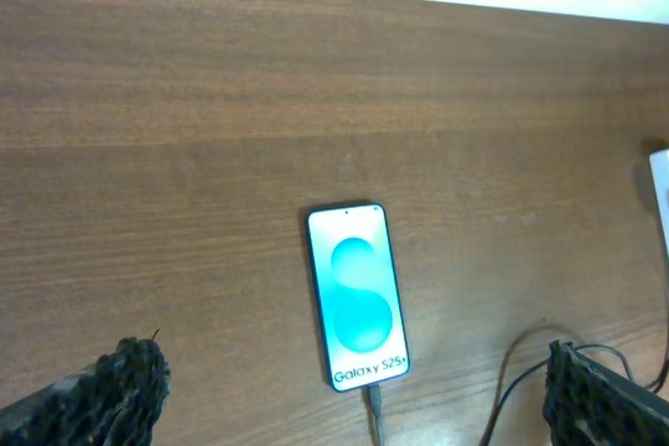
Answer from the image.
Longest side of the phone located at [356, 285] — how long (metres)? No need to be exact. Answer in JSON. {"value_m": 0.16}
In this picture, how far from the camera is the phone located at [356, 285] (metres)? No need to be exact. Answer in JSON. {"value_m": 0.36}
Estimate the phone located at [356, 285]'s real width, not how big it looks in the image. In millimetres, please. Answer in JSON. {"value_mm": 72}
